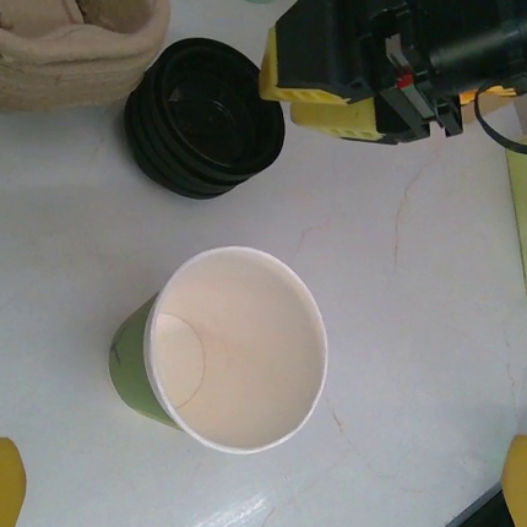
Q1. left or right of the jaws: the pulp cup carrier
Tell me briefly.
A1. It's left for the pulp cup carrier.

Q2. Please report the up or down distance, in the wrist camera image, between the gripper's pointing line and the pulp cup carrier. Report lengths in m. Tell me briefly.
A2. Shift 0.08 metres up to line up.

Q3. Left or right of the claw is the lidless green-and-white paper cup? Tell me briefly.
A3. Left, I think.

